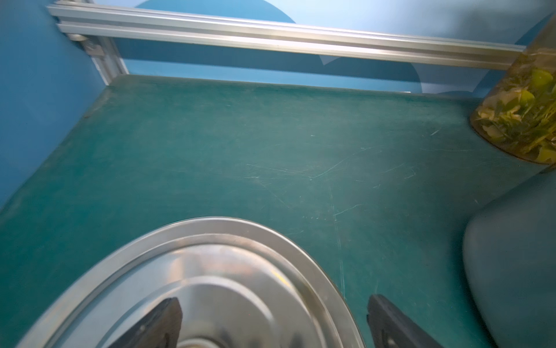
How far apart, point to point, are pixel 426,167 and pixel 106,244 in centimetres? Digits only.
38.6

Is pixel 332,24 set back farther from the camera than pixel 426,167? (Y/N)
Y

7 cm: is pixel 106,244 farther than that from the camera? (Y/N)
Y

Report the depth value at pixel 255,61. Measure in centimetres. Digits only.
36.9

